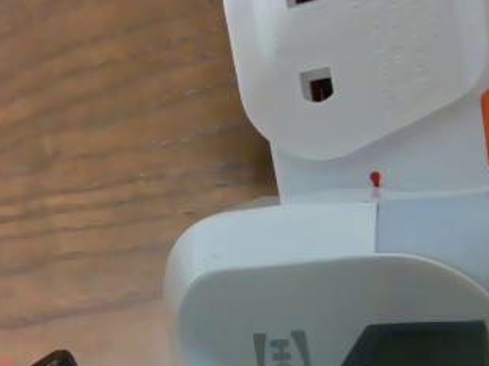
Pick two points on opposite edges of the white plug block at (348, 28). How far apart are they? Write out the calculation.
True size ≈ 4.7 cm
Endpoints: (232, 47), (485, 8)
Size in pixels = √((485 − 232)² + (47 − 8)²) = 256 px
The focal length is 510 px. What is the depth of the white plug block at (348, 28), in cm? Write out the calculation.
Depth = focal length × true size ÷ size in pixels = 510 × 4.7 ÷ 256 = 9.4 cm
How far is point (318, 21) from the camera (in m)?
0.098
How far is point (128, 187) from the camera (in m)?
0.150
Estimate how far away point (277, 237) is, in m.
0.078
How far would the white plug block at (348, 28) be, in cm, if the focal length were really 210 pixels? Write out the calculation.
Depth = focal length × true size ÷ size in pixels = 210 × 4.7 ÷ 256 = 3.9 cm
